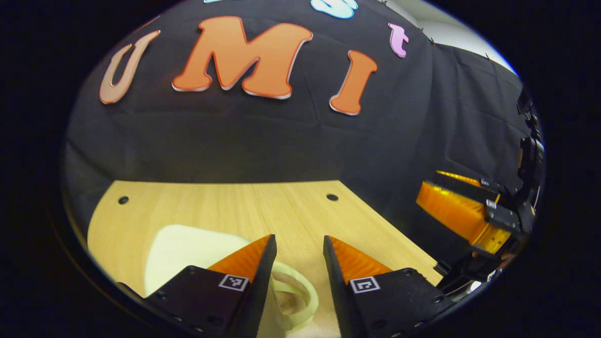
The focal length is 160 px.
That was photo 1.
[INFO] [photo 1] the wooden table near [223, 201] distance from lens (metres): 0.539
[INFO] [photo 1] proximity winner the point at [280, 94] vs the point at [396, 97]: point at [280, 94]
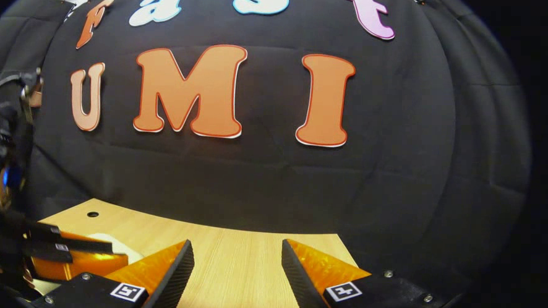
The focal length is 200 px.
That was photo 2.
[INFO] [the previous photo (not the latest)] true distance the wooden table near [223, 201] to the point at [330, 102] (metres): 0.575
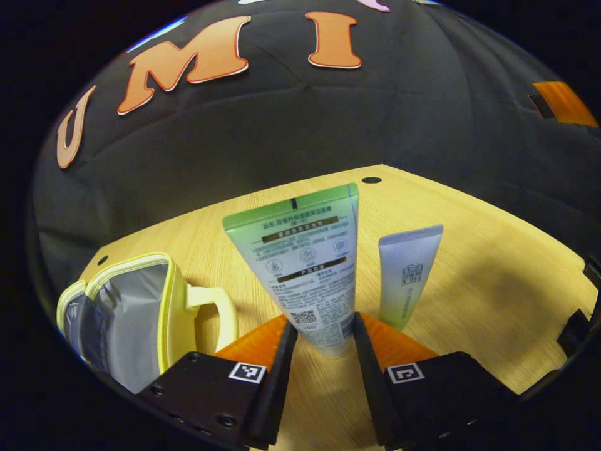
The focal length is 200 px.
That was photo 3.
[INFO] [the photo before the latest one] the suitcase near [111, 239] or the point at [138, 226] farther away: point at [138, 226]
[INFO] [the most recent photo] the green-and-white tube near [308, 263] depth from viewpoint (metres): 0.079
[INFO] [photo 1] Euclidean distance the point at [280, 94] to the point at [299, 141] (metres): 0.220
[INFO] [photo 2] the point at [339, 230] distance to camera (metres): 0.641
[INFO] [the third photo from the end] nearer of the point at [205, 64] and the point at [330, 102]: point at [205, 64]
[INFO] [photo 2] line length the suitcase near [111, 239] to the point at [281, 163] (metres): 0.601
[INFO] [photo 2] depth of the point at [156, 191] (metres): 0.579
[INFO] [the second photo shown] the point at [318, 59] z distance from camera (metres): 0.508
